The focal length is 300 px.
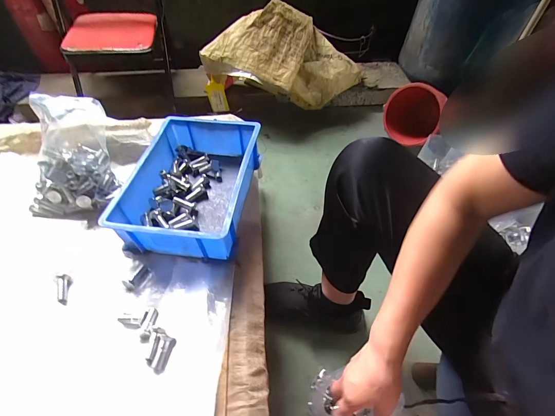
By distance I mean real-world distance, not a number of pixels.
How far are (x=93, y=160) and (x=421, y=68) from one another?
1.306 metres

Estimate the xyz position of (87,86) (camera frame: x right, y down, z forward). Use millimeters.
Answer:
(-667, -427, 1047)

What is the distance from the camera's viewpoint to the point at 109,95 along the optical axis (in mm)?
1064

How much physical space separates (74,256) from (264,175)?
1.947ft

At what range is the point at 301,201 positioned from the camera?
3.011 feet

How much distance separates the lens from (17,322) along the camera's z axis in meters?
0.368

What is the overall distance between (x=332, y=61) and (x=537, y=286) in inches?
41.47

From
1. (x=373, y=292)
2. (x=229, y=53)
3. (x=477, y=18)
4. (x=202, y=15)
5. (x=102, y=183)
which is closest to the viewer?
(x=102, y=183)

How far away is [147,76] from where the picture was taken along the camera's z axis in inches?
40.87

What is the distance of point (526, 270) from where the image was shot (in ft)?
0.821

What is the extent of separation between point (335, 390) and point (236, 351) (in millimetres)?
165

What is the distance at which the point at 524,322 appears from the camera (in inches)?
9.64

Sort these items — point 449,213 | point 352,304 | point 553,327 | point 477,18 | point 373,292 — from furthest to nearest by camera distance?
point 477,18, point 373,292, point 352,304, point 449,213, point 553,327

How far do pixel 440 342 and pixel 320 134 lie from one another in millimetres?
848

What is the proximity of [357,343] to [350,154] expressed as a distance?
0.450 metres

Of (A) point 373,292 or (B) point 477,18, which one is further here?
(B) point 477,18

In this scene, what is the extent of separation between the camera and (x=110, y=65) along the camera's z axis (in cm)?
101.4

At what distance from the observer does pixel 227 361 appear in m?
0.349

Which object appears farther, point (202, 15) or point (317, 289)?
point (202, 15)

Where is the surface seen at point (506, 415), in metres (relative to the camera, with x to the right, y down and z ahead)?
(0.224, 0.203, 0.292)

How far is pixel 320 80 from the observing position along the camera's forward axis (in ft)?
3.477

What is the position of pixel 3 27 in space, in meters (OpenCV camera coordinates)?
(-1.072, -0.708, 1.167)

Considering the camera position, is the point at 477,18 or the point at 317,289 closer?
the point at 317,289
